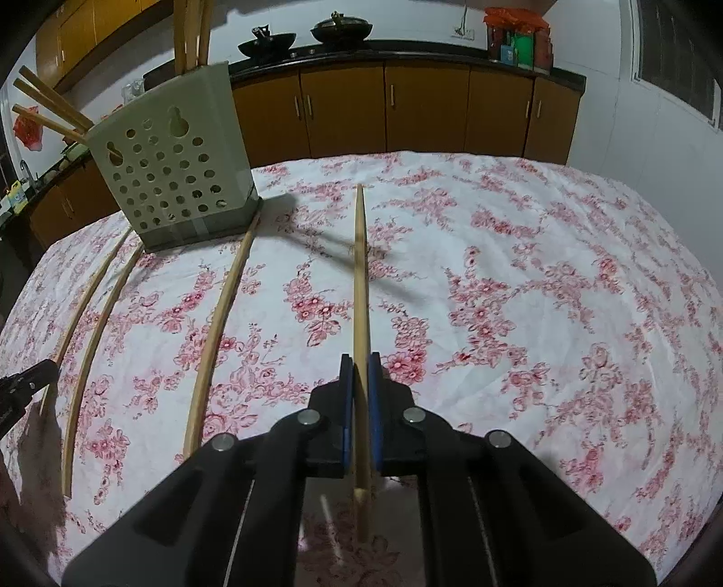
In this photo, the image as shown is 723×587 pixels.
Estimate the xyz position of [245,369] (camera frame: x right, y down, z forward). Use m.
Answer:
(-0.062, 0.040, 0.137)

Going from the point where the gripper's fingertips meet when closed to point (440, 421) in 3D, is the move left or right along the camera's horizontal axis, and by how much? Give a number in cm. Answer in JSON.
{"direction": "right", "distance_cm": 2.3}

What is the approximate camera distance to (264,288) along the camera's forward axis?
0.176 metres

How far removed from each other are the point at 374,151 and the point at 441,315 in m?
1.332

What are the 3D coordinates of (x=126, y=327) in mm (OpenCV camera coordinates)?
(-182, 25, 159)

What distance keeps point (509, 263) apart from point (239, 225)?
0.713ft

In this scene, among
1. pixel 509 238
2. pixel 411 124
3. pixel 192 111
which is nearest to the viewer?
pixel 192 111

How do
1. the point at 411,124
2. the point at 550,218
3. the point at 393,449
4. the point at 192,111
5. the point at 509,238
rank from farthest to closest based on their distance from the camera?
the point at 411,124, the point at 550,218, the point at 509,238, the point at 192,111, the point at 393,449

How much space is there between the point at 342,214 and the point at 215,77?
0.155 metres

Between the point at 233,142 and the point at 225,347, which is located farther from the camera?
the point at 233,142

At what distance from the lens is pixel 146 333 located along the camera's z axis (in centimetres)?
15.4

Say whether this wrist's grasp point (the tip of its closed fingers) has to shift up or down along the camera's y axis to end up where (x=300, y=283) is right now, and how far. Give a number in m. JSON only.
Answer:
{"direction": "up", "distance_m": 0.044}

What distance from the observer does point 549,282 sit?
0.537 feet

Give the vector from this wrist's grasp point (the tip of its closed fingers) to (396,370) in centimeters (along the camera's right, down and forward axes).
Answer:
(1.7, 0.1, 0.4)

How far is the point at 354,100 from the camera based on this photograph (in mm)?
1057

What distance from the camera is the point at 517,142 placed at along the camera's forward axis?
119.5 cm

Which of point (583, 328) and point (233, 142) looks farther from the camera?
point (233, 142)

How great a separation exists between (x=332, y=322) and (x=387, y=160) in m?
0.230

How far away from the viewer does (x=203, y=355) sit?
14.2cm

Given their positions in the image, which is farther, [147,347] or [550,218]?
[550,218]

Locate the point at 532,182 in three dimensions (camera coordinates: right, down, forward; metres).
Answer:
(0.209, -0.137, 0.270)

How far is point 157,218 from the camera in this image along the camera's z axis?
197 mm

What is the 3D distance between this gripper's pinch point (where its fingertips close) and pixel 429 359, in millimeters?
35

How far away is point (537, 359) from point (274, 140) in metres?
1.412

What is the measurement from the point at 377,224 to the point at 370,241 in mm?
22

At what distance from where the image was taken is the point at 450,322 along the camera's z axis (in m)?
0.149

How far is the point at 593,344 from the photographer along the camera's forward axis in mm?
126
